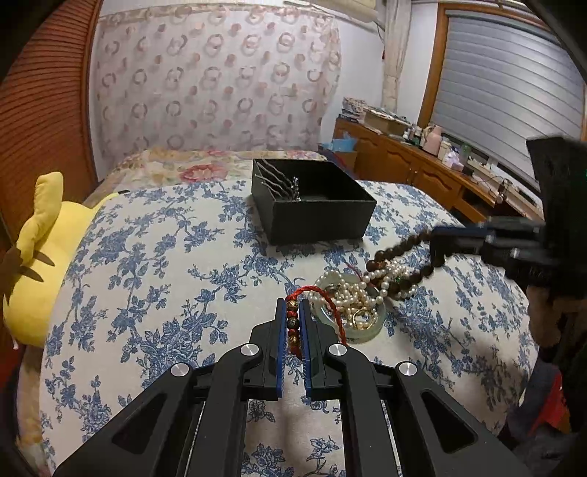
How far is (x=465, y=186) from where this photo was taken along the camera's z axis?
1.04 meters

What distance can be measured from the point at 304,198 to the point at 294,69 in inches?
78.51

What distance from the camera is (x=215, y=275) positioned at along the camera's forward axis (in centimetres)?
20.7

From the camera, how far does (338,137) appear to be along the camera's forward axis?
2.10 m

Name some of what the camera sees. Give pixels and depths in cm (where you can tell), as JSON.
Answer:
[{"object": "pearl necklace", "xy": [352, 294]}, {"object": "yellow plush toy", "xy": [40, 253]}, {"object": "black open box", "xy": [312, 206], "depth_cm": 23.0}, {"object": "patterned upright mattress", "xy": [217, 81], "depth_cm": 146.0}]

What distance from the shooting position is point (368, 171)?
5.911 ft

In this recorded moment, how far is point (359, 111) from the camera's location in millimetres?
1830

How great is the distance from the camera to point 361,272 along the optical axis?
0.24m

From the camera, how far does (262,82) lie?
1599 mm

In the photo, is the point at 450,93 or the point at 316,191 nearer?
the point at 316,191

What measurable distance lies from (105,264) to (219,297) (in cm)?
14.6

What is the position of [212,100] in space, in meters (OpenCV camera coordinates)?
(-0.706, -1.298, 1.560)

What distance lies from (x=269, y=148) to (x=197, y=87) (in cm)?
94.0

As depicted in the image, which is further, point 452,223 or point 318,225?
point 452,223

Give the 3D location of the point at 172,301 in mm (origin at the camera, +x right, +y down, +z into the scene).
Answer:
(-107, 46, 175)

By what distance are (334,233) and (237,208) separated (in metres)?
0.13

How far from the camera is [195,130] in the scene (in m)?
1.68

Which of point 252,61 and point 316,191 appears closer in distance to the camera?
point 316,191
